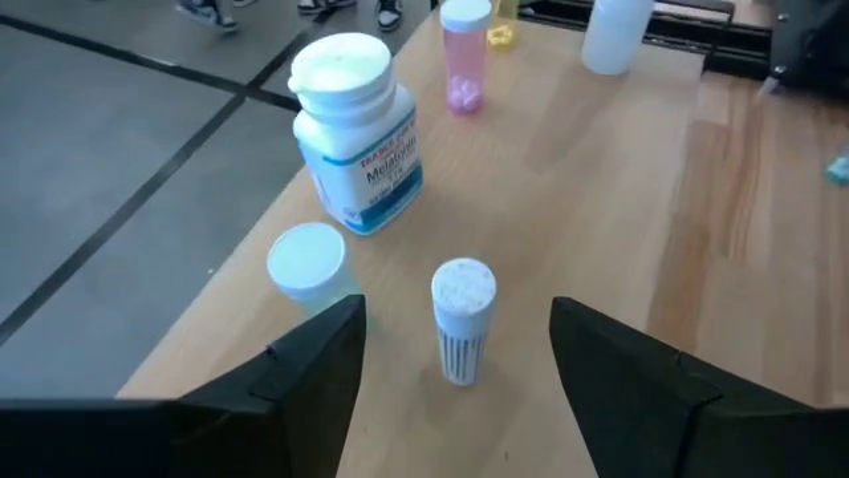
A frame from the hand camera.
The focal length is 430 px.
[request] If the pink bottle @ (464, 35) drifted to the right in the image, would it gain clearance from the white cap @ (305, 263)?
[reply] Yes.
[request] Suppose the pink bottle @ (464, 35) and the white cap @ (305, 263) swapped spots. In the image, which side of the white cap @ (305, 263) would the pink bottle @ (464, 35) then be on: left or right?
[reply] Left.
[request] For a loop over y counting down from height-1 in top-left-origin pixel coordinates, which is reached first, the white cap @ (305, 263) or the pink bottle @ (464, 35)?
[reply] The white cap.
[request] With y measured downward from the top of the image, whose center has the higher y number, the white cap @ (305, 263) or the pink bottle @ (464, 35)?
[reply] The white cap.
